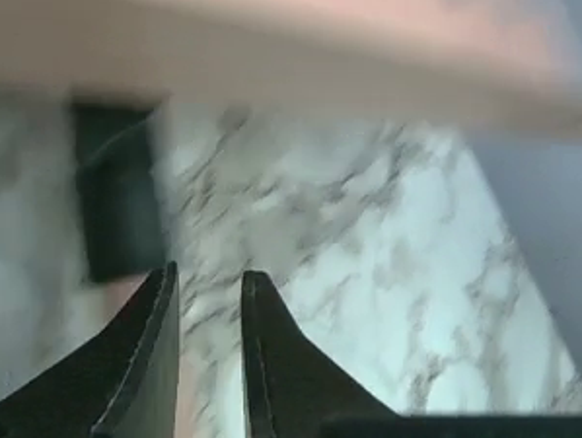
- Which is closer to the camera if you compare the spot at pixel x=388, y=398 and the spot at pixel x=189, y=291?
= spot at pixel x=189, y=291
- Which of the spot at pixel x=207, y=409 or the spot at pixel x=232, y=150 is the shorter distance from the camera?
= spot at pixel x=207, y=409
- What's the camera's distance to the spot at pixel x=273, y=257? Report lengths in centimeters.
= 28.8
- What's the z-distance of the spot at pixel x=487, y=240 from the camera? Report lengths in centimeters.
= 46.6
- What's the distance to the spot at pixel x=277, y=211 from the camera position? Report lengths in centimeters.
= 29.6
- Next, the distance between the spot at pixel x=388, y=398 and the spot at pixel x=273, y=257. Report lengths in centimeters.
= 8.9
